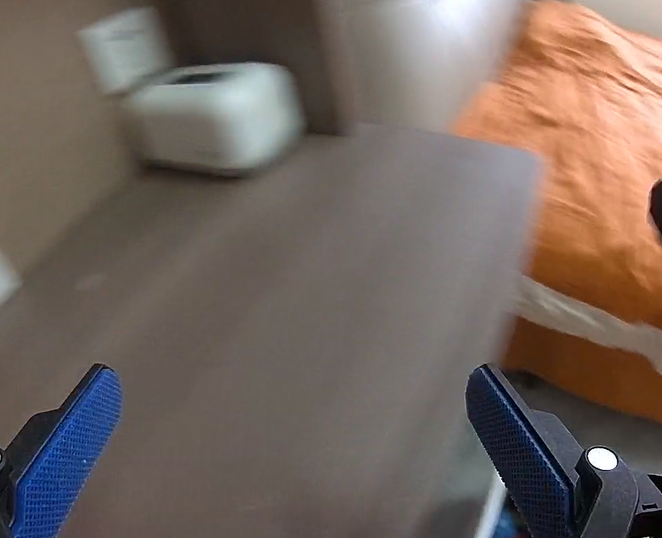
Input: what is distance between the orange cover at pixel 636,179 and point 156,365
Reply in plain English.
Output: Approximately 36.4 inches.
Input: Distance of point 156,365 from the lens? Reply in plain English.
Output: Maybe 10.8 inches.
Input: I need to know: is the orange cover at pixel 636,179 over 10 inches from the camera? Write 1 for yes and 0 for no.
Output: 1
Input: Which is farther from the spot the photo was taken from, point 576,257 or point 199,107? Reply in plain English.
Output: Farther: point 576,257
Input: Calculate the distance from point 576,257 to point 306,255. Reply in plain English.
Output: Roughly 21.5 inches.
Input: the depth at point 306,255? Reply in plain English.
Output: It's roughly 12.9 inches from the lens.
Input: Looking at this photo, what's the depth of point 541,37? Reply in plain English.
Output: 47.9 inches from the camera.
